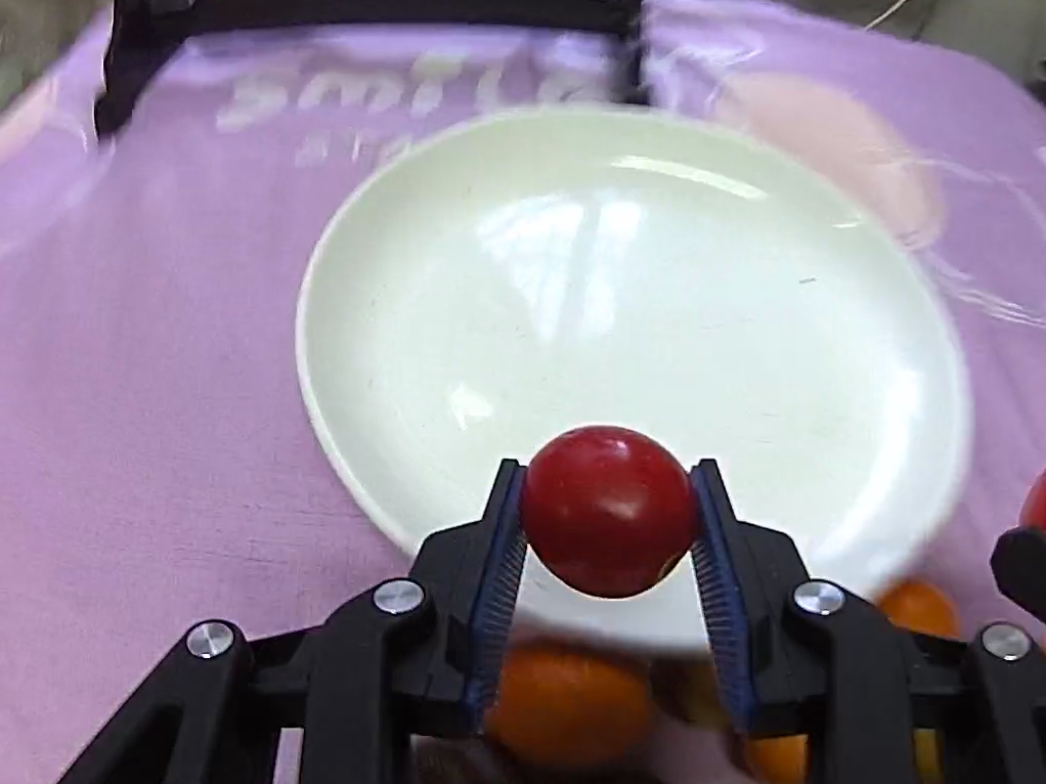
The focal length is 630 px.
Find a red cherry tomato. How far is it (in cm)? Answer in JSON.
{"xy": [606, 508], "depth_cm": 10.0}
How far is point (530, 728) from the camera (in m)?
0.129
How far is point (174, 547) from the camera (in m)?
0.165
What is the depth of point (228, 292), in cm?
23.1
